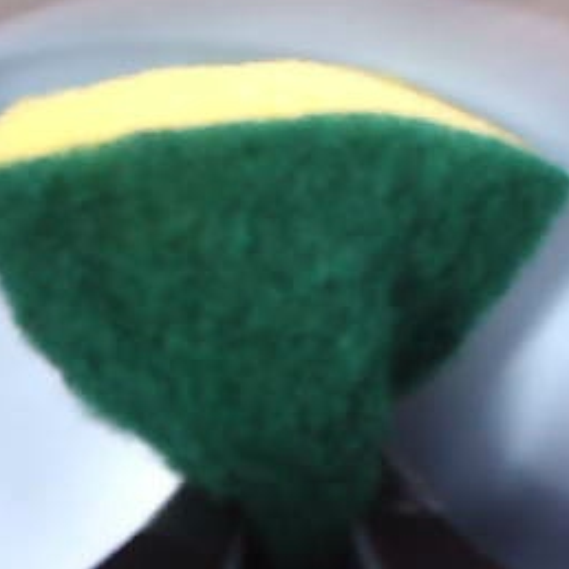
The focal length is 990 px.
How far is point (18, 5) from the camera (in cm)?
38.9
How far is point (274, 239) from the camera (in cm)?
10.4
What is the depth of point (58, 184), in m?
0.11
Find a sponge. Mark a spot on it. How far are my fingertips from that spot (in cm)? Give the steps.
Where the fingertips would meet: at (292, 442), depth ≈ 13.4 cm
Sponge: at (243, 252), depth ≈ 10.4 cm
Ahead = object depth − fingertip depth = 10.4 − 13.4 = -3.0 cm
Right of the fingertips ≈ -0.5 cm
Down from the fingertips ≈ -2.6 cm
Distance = √(ahead² + right² + down²) = √((-3.0)² + (-0.5)² + (-2.6)²) = 4.0 cm
